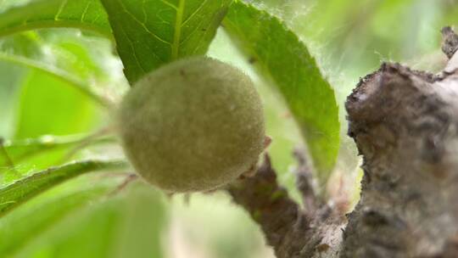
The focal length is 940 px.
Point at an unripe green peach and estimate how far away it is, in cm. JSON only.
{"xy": [192, 125], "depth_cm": 16.2}
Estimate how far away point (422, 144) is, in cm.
15.2
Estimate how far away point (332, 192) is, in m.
0.217
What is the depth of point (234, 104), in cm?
16.7
